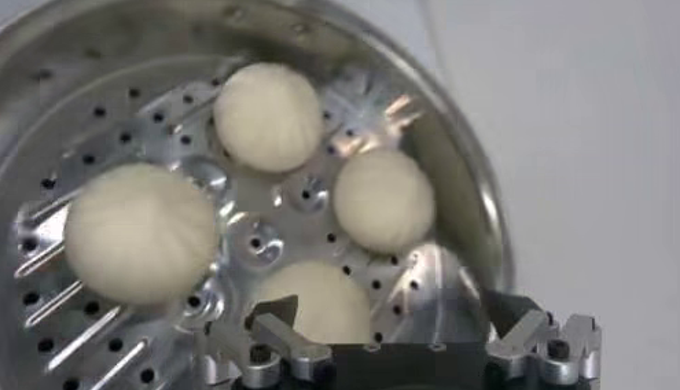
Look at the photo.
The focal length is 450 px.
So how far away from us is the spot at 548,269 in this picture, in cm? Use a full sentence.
In this image, the depth of the spot at 548,269 is roughly 50.4 cm.

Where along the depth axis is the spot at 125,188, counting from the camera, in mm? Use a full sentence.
The camera is separated from the spot at 125,188 by 237 mm.

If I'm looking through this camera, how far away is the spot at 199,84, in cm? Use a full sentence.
The distance from the camera to the spot at 199,84 is 32.4 cm.

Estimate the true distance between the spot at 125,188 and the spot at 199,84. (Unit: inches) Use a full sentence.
The straight-line distance between the spot at 125,188 and the spot at 199,84 is 4.5 in.

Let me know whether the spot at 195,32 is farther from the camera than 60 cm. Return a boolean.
False

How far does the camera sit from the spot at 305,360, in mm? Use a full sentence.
The range from the camera to the spot at 305,360 is 146 mm.

